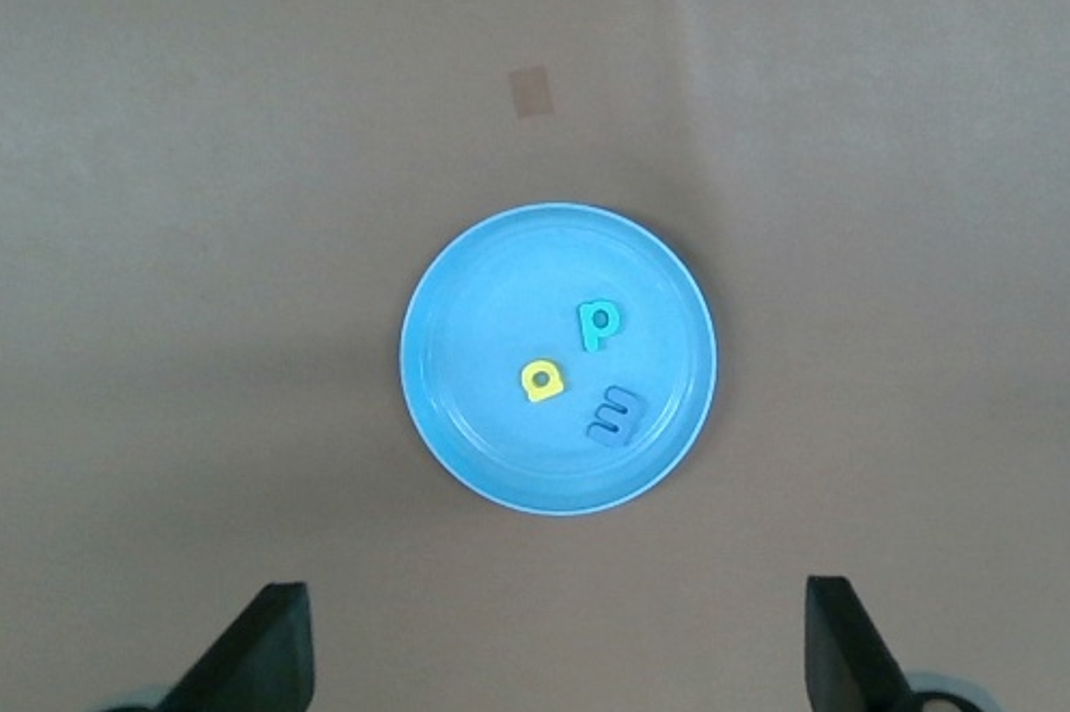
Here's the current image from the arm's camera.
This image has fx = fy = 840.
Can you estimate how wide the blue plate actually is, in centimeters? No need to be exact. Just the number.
20
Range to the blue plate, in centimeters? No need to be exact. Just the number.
54
